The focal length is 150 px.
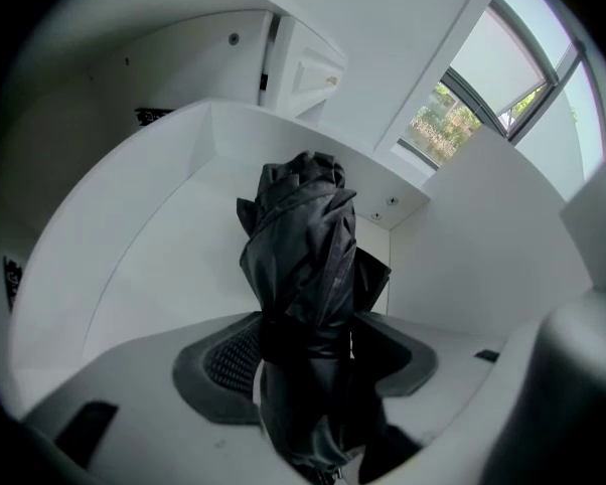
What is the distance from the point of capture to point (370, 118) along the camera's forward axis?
0.724 m

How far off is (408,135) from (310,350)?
161.5cm

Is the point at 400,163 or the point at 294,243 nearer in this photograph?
the point at 294,243

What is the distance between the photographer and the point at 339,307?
3.56 inches

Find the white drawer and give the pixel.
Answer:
(136, 249)

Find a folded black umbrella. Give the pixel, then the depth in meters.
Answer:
(303, 289), 0.088 meters

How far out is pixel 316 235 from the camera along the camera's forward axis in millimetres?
93

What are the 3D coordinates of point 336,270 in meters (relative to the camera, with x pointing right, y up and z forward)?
(0.021, -0.017, 0.091)

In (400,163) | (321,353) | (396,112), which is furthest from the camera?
(400,163)

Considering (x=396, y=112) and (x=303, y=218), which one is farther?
(x=396, y=112)

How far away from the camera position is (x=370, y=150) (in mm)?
897

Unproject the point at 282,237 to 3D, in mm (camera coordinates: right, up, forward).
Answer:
(-13, 3, 94)

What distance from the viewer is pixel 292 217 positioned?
0.095 m

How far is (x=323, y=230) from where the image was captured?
9.4 centimetres

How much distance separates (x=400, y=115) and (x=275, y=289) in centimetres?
113.6

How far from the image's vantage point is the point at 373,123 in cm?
74.3

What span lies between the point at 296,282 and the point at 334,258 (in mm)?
28

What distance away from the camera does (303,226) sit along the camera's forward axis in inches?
3.71
